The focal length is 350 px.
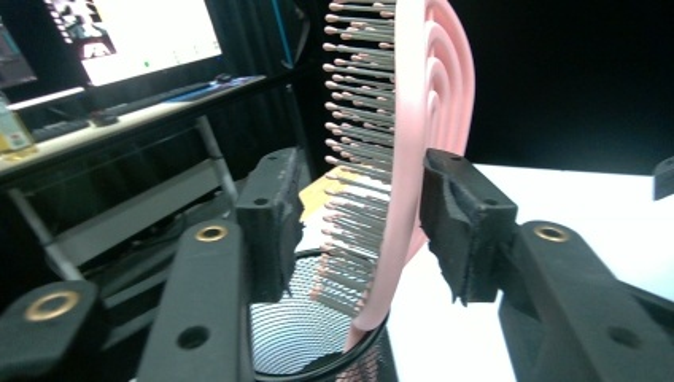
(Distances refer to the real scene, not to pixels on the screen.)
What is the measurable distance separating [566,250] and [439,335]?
211 mm

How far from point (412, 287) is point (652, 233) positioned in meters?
0.213

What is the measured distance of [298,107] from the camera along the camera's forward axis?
1.423 metres

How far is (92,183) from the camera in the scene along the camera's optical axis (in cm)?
146.0

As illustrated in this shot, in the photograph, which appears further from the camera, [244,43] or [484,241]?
[244,43]

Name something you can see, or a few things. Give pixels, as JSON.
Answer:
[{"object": "pink hairbrush", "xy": [429, 96]}]

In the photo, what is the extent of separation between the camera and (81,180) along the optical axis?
1430 millimetres

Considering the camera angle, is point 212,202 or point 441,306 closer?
point 441,306

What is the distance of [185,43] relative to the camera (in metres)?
1.519

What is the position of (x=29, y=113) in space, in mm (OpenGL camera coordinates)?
(-1062, 267, -1186)

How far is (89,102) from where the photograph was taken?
131.4 cm

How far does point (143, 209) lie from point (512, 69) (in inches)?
60.72

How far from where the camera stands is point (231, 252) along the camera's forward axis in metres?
0.071

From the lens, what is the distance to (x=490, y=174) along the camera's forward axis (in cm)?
44.7

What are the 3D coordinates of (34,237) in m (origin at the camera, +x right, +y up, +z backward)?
(-1.101, -0.173, -1.248)

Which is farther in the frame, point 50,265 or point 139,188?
point 139,188

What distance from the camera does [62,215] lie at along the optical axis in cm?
138.1

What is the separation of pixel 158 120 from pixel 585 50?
104.5cm
